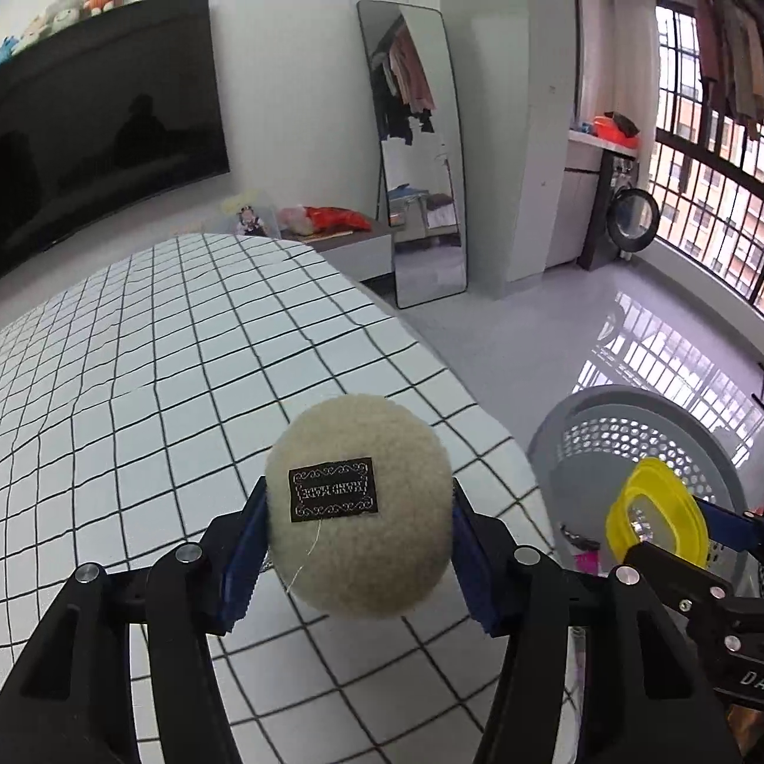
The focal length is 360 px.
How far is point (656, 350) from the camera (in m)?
1.394
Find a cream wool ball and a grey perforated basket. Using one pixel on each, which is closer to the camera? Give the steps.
Cream wool ball: at (358, 506), depth ≈ 9.3 cm
Grey perforated basket: at (646, 424), depth ≈ 30.0 cm
Depths: 9.3 < 30.0
Answer: cream wool ball
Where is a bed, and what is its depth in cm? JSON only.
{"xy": [135, 377], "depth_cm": 29.4}
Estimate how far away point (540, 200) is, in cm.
135.2
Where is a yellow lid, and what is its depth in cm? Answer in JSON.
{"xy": [655, 512], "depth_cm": 14.4}
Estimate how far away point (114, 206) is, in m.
0.924
